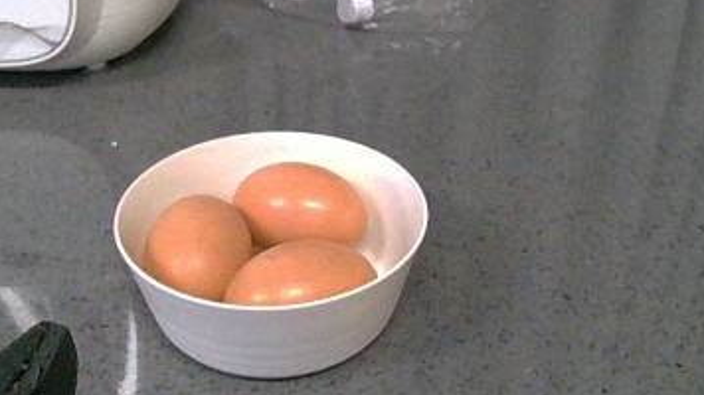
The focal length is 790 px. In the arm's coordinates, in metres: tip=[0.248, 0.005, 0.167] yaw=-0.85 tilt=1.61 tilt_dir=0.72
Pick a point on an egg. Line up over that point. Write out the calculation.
Egg: at (198, 245)
Spot straight below the gripper: below the image
Error right in the image ≈ -0.055 m
Error up in the image ≈ 0.171 m
Image right, in the arm's axes = (cos(yaw), sin(yaw)) = (cos(-0.85), sin(-0.85)) = (0.660, -0.751)
Image up, in the arm's axes = (-sin(yaw), cos(yaw)) = (0.751, 0.660)
Move = error right · image right + error up · image up = -0.055 · (0.660, -0.751) + 0.171 · (0.751, 0.660) = (0.092, 0.154) m
Target = tip + move = (0.248, 0.005) + (0.092, 0.154) = (0.340, 0.159) m
Distance to move = √(0.092² + 0.154²) = 0.179 m
Already lined up (within 0.02 m)? 0.179 ≥ 0.02, so no
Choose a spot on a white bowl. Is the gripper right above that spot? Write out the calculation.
White bowl: at (242, 340)
Spot straight below the gripper: below the image
Error right in the image ≈ -0.036 m
Error up in the image ≈ 0.134 m
Image right, in the arm's axes = (cos(yaw), sin(yaw)) = (cos(-0.85), sin(-0.85)) = (0.660, -0.751)
Image up, in the arm's axes = (-sin(yaw), cos(yaw)) = (0.751, 0.660)
Move = error right · image right + error up · image up = -0.036 · (0.660, -0.751) + 0.134 · (0.751, 0.660) = (0.077, 0.115) m
Target = tip + move = (0.248, 0.005) + (0.077, 0.115) = (0.325, 0.120) m
Distance to move = √(0.077² + 0.115²) = 0.138 m
Lined up (within 0.02 m)? 0.138 ≥ 0.02, so no
